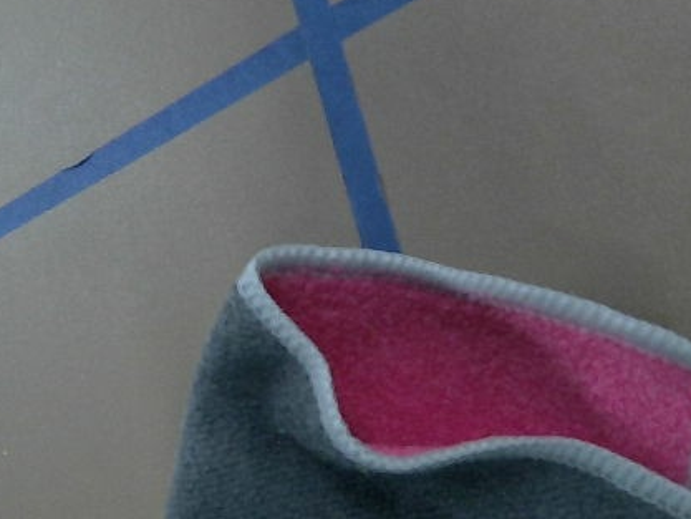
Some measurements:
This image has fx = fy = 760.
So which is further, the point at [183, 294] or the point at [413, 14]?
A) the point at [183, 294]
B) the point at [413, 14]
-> A) the point at [183, 294]
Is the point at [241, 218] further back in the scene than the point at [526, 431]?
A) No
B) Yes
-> B) Yes
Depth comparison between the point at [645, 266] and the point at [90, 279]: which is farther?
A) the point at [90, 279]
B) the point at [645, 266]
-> A) the point at [90, 279]
